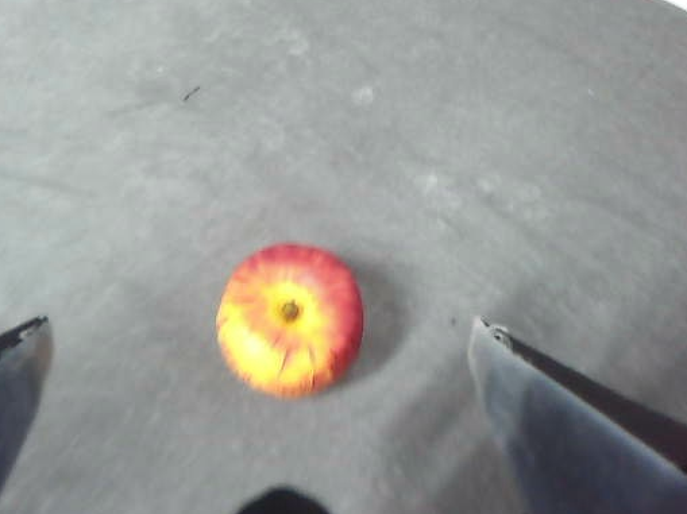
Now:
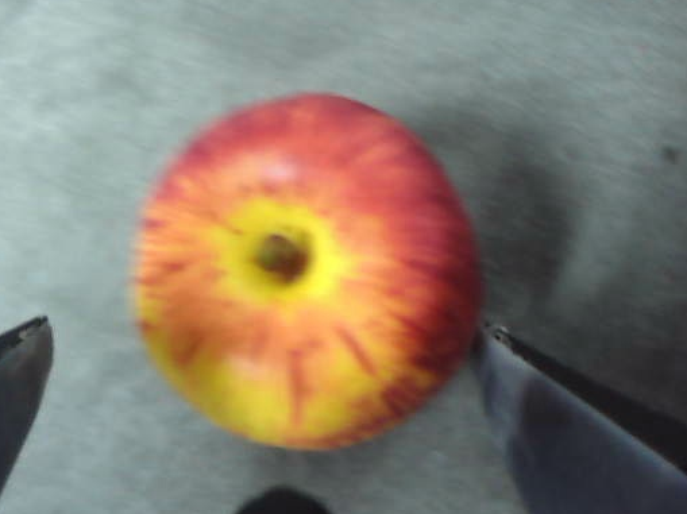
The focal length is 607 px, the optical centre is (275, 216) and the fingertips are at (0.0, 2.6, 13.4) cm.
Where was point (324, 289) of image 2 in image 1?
[305, 328]
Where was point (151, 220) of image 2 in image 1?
[241, 277]
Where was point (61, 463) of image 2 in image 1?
[110, 376]
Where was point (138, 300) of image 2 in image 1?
[226, 309]
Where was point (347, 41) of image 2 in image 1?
[333, 210]
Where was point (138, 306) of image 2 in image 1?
[225, 312]
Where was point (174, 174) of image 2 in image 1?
[257, 261]
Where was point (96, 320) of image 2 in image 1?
[151, 305]
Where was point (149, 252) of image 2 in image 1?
[238, 291]
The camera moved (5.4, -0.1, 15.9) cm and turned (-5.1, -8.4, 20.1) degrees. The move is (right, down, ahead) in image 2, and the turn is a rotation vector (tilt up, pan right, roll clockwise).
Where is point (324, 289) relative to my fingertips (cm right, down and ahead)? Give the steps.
Match in image 1: (305, 328)
Lens distortion: small
With the camera's turn undone = (305, 328) rotated by (5.1, 8.4, -20.1) degrees = (421, 243)
Disparity in x = 421 - 324 = 97 px
Pixels from centre = 421 - 275 = 146 px
Depth = (focal length * move right - pixels from centre * move ahead) / disparity = (607 * 5.4 - 146 * 15.9) / 97 = (3277.8 - 2321.4) / 97 = 956.4 / 97 = 9.9 cm
Right of the camera = (x - centre x) * depth / focal length = (324 - 275) * 9.9 / 607 = 0.8 cm
Down from the camera = (y - centre y) * depth / focal length = (289 - 216) * 9.9 / 607 = 1.2 cm
From the fingertips = (right, down, depth) - fingertips = (0.8, 1.2, 9.9) - (0.0, 2.6, 13.4) = (0.8, -1.4, -3.5) cm
Would closing now pinch that exact spot? no
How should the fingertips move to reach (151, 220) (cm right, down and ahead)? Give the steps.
Match in image 1: (241, 277)
Lens distortion: small
With the camera's turn undone = (241, 277) rotated by (5.1, 8.4, -20.1) degrees = (342, 216)
Disparity in x = 342 - 151 = 191 px
Pixels from centre = 342 - 275 = 67 px
Depth = (focal length * move right - pixels from centre * move ahead) / disparity = (607 * 5.4 - 67 * 15.9) / 191 = (3277.8 - 1065.3) / 191 = 2212.5 / 191 = 11.6 cm
Right of the camera = (x - centre x) * depth / focal length = (151 - 275) * 11.6 / 607 = -2.4 cm
Down from the camera = (y - centre y) * depth / focal length = (220 - 216) * 11.6 / 607 = 0.1 cm
From the fingertips = (right, down, depth) - fingertips = (-2.4, 0.1, 11.6) - (0.0, 2.6, 13.4) = (-2.4, -2.5, -1.8) cm
Would closing now pinch that exact spot? no
